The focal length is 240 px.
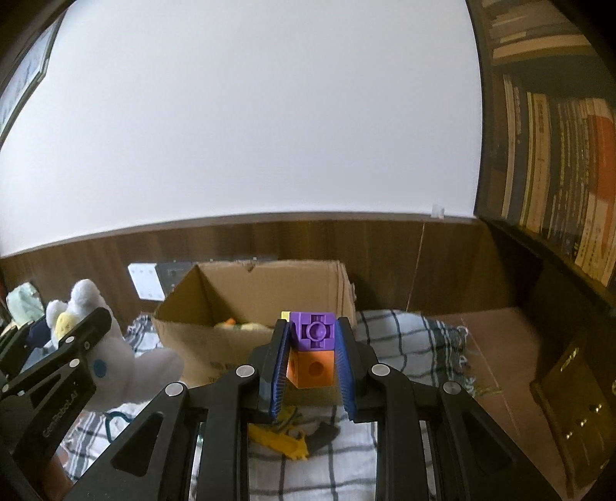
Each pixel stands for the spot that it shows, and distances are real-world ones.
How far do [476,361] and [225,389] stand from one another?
45.2 centimetres

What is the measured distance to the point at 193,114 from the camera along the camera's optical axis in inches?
12.69

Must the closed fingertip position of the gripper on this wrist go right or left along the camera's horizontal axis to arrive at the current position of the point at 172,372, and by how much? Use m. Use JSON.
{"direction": "left", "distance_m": 0.097}

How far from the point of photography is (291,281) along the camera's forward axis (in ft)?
1.19

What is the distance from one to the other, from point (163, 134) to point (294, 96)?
0.25 meters

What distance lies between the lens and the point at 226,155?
36.2cm

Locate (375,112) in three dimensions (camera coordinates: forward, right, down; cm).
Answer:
(32.2, 10.6, -25.0)

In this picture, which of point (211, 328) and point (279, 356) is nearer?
point (279, 356)

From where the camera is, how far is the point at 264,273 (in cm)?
35.7

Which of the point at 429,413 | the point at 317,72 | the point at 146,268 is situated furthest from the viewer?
the point at 146,268

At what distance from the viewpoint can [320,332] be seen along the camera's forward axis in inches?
4.64

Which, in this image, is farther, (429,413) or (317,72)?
(317,72)

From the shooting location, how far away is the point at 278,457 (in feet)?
0.73

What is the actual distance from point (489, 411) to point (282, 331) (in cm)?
38.3

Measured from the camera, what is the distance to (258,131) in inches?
13.51

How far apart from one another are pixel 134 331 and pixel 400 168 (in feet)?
2.10

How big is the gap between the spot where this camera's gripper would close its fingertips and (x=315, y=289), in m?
0.24

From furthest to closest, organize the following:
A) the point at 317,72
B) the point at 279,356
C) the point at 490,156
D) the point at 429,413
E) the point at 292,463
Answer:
the point at 490,156, the point at 317,72, the point at 292,463, the point at 279,356, the point at 429,413

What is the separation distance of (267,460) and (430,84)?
2.024 feet

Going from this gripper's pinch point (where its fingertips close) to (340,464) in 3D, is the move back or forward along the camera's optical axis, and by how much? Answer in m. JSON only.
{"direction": "forward", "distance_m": 0.081}

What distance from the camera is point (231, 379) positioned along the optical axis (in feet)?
0.22

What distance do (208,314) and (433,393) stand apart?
0.39 metres

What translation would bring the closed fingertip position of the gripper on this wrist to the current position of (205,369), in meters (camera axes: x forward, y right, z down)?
(0.130, -0.134, 0.096)

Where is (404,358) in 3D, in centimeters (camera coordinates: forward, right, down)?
(33.9, 15.1, 14.9)

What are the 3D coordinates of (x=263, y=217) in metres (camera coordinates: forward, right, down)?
(0.386, -0.079, -0.079)

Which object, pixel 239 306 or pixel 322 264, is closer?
pixel 322 264

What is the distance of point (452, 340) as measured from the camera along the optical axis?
14.26 inches
